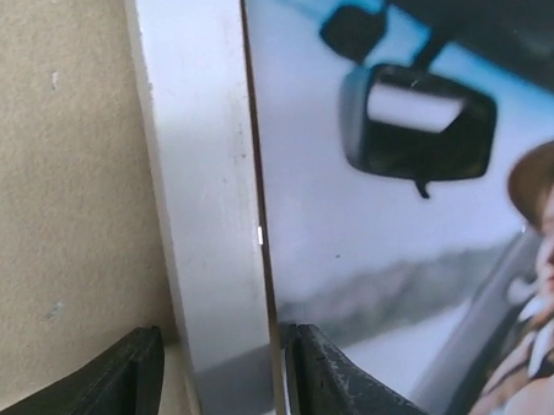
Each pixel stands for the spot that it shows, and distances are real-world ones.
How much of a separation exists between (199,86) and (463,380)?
0.477 ft

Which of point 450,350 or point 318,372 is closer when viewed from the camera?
point 318,372

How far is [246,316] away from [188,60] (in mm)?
59

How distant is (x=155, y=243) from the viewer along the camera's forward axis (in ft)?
0.453

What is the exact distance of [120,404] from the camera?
10.0 cm

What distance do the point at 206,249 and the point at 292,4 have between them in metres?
0.060

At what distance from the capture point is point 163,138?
11.2cm

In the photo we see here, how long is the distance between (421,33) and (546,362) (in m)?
0.140

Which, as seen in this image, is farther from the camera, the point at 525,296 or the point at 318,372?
the point at 525,296

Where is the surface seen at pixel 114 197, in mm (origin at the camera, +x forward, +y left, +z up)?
(131, 41, 3)

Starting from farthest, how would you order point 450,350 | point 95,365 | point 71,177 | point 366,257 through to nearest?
point 450,350
point 366,257
point 71,177
point 95,365

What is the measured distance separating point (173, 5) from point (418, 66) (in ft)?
0.230

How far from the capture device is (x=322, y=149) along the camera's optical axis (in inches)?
5.55

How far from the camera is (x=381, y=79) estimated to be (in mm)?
142

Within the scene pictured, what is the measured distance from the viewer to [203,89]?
111 millimetres

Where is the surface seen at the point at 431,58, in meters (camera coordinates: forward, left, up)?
(0.146, -0.041, 0.039)

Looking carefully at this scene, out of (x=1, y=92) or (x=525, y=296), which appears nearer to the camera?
(x=1, y=92)

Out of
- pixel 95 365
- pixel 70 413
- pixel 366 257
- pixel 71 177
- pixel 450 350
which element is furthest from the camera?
pixel 450 350

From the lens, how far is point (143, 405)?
0.387 feet

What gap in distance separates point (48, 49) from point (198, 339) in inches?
2.90

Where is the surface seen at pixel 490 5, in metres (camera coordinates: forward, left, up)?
(0.148, -0.057, 0.054)

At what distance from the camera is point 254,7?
120mm

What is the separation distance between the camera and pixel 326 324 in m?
0.159
